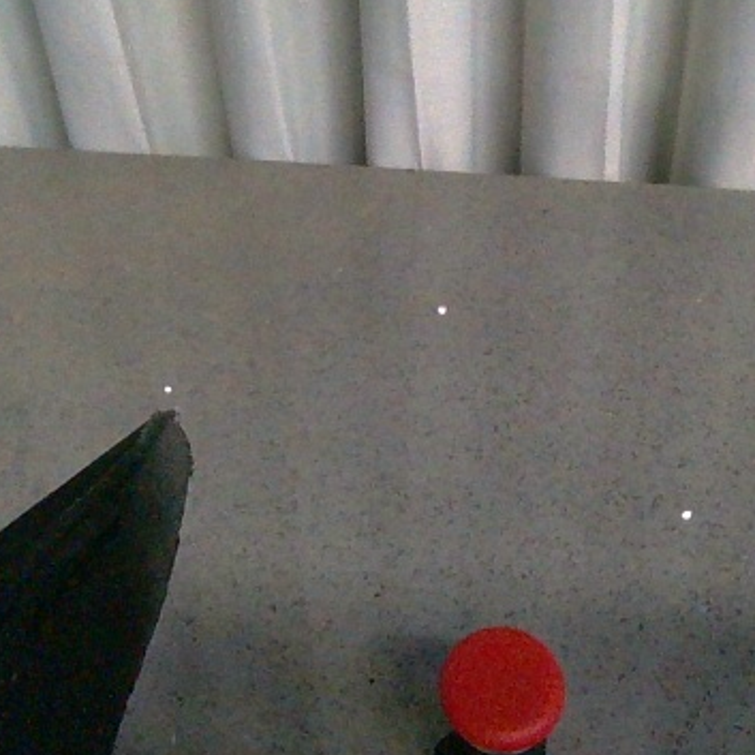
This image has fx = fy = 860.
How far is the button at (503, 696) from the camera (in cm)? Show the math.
True size ~ 3.7 cm
Edges: (439, 696), (565, 696)
Apparent size = 565 - 439 = 126 px
Distance = focal length * true size / apparent size = 860 * 3.7 / 126 = 25.3 cm
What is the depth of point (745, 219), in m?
0.640
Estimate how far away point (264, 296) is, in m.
0.565
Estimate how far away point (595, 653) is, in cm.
33.7
